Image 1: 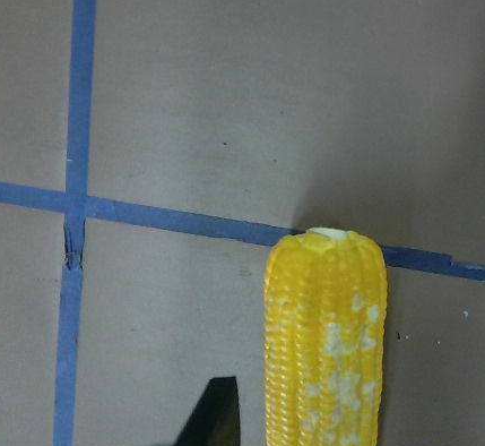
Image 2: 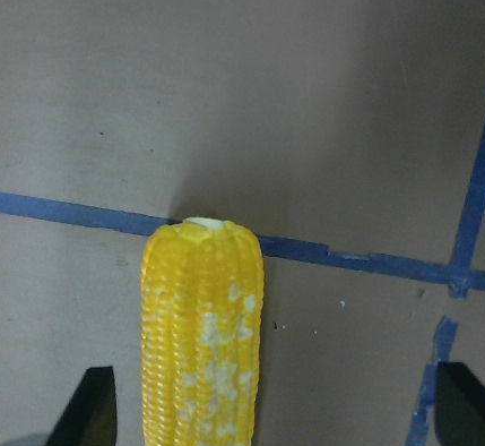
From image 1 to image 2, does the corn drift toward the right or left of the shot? left
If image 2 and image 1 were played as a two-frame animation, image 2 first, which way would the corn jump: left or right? right
